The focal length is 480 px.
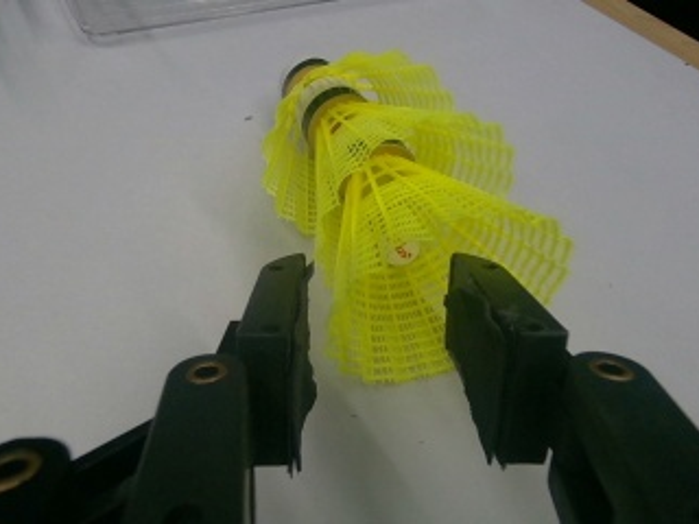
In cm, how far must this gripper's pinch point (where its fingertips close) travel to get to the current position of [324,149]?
4.5

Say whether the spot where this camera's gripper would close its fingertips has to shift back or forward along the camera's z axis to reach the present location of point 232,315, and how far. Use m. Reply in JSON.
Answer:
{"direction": "forward", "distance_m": 0.033}

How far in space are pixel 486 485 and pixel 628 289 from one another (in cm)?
9.8

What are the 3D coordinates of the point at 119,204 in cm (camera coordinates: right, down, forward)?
(-8.1, -2.0, 16.4)

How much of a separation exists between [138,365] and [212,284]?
3.3 cm

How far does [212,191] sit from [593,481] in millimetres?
149

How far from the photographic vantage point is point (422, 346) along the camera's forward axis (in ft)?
0.473

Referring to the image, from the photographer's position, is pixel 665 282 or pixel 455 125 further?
pixel 665 282

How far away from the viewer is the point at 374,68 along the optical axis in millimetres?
147

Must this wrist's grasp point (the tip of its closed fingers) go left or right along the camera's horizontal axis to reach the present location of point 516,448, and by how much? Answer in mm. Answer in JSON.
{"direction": "right", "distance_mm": 22}

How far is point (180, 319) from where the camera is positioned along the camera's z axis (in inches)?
5.58

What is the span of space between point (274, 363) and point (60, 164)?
0.145 m

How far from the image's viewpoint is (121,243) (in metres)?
0.155

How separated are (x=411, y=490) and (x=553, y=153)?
6.57 inches

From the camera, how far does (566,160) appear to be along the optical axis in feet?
0.723

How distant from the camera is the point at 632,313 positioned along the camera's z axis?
0.564ft

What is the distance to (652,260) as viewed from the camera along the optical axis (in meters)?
0.189

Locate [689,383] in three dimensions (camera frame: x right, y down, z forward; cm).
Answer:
(11.1, 4.0, 15.7)

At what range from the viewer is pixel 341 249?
10.3 cm

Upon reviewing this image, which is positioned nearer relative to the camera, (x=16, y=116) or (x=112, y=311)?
(x=112, y=311)

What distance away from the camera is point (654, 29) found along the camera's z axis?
368 millimetres

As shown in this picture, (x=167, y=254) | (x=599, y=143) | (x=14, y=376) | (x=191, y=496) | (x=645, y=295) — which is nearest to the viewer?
(x=191, y=496)

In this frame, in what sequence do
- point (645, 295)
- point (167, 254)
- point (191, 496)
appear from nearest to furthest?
point (191, 496), point (167, 254), point (645, 295)

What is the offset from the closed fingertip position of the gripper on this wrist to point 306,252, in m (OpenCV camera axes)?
(-0.021, -0.012, 0.052)

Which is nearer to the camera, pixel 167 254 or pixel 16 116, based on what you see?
pixel 167 254

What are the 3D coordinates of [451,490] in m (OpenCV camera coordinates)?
(0.027, 0.060, 0.125)

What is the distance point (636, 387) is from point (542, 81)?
233 mm
